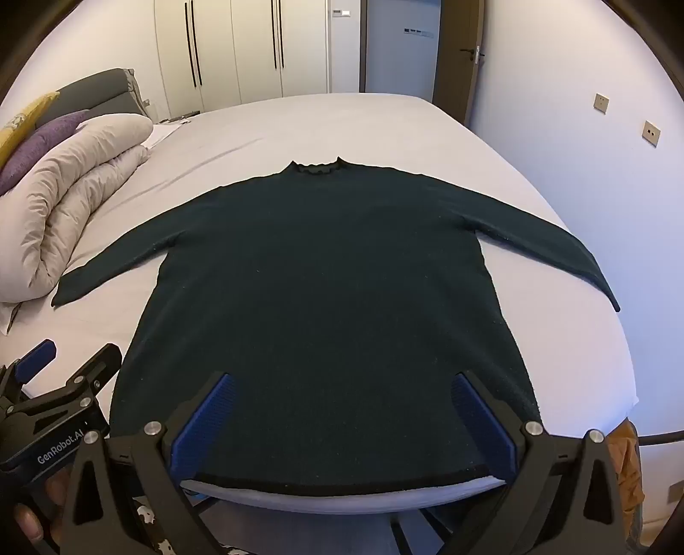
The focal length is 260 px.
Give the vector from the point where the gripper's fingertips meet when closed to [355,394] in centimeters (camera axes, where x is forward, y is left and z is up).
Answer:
(9.7, -1.0, -5.2)

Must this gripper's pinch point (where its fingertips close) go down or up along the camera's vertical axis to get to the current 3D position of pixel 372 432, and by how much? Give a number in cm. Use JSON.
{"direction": "down", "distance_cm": 8.1}

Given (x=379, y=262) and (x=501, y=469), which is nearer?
(x=501, y=469)

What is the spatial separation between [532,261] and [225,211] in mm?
515

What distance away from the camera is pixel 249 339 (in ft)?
0.860

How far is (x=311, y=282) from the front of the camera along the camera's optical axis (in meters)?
0.309

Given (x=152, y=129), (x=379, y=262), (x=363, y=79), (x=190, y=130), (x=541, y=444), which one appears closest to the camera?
(x=541, y=444)

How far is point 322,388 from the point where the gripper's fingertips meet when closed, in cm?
11.4

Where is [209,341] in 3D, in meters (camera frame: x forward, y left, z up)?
(0.261, 0.147, -0.050)

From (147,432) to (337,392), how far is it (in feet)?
0.591

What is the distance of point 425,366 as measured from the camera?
0.240 m

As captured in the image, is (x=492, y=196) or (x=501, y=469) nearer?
(x=501, y=469)

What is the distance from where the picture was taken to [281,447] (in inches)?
7.71

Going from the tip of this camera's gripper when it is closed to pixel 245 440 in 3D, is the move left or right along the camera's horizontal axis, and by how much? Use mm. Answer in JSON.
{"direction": "left", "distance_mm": 88}

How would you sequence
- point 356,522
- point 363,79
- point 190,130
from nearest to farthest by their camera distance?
point 356,522 → point 190,130 → point 363,79

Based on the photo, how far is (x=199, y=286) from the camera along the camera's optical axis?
0.310m

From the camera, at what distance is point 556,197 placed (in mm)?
1075

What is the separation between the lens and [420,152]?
1.909ft

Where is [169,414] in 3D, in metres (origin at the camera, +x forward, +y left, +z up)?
(0.206, 0.178, -0.121)

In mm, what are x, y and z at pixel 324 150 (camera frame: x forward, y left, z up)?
(594, 49, 367)

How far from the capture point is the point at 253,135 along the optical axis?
737 millimetres

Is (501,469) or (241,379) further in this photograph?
(241,379)

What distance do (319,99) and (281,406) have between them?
1476mm

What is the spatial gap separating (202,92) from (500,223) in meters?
2.828

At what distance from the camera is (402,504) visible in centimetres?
17.1

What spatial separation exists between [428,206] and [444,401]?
0.305 meters

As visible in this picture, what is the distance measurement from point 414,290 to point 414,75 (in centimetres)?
352.9
